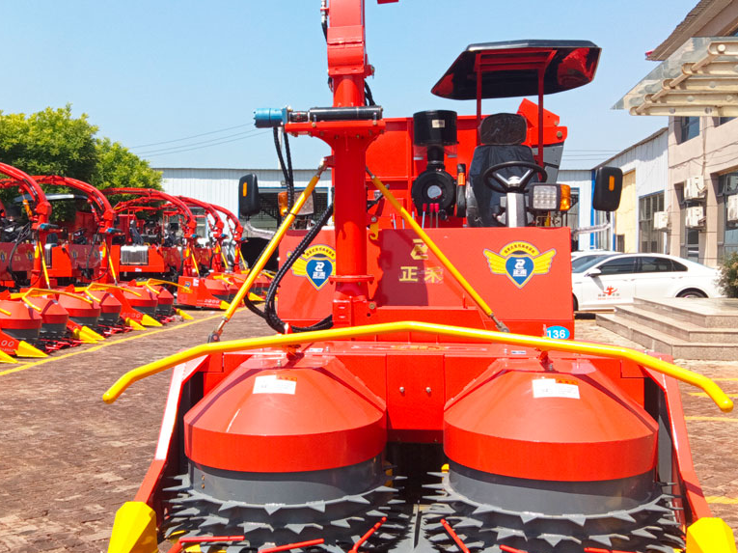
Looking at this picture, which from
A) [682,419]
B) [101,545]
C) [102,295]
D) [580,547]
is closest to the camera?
[580,547]

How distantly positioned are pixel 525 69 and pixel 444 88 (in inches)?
32.8

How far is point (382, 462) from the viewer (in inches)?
134

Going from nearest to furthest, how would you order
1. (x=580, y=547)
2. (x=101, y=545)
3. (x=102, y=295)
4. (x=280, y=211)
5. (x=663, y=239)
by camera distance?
(x=580, y=547), (x=101, y=545), (x=280, y=211), (x=102, y=295), (x=663, y=239)

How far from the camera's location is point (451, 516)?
10.4 ft

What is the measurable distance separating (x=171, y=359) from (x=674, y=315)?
1211 cm

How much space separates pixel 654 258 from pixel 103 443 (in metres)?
13.7

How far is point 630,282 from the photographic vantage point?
56.5 ft

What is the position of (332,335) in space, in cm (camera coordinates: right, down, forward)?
(-16, 25, 343)

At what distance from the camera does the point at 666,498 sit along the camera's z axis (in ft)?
10.7

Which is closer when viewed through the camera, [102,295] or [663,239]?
[102,295]

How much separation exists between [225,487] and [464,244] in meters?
2.30

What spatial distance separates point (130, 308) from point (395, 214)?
12.0 m

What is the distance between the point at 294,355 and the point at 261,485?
0.70 m

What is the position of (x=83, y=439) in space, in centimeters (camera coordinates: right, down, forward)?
(-256, 146, 706)

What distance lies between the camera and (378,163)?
6.14 meters

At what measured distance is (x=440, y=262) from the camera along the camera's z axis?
465 centimetres

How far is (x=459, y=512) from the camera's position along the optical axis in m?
3.12

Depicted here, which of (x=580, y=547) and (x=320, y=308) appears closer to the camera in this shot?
(x=580, y=547)

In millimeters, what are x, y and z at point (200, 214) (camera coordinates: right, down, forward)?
(-8440, -3088, 39299)

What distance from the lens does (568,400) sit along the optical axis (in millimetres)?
3114

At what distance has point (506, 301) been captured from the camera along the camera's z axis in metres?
4.79

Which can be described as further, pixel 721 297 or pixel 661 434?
pixel 721 297
